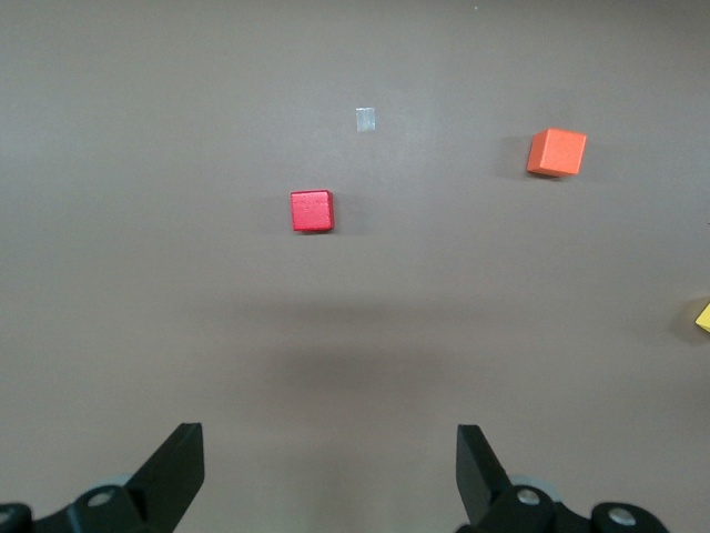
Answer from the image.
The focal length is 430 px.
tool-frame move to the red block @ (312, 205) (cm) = left: 5, up: 11, forward: 38
